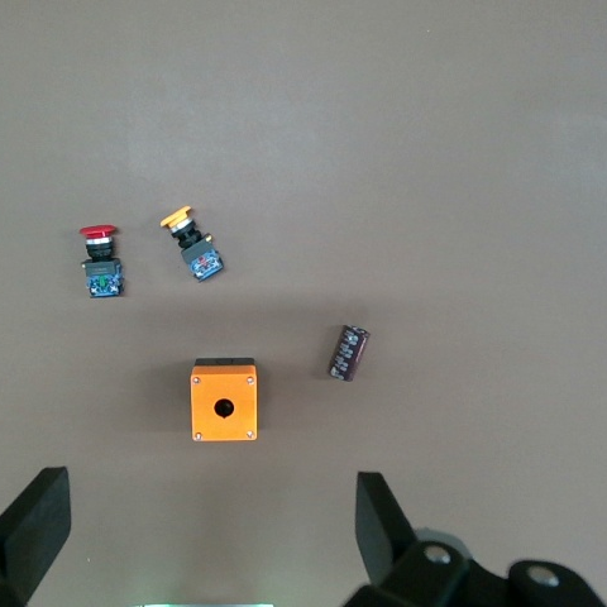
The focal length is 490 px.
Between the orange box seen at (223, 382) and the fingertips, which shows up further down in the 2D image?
The fingertips

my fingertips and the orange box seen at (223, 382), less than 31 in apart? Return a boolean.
True

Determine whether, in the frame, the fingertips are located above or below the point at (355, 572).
Above

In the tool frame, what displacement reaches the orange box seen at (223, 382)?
0.6 in left, 2.6 in down and 14.4 in forward

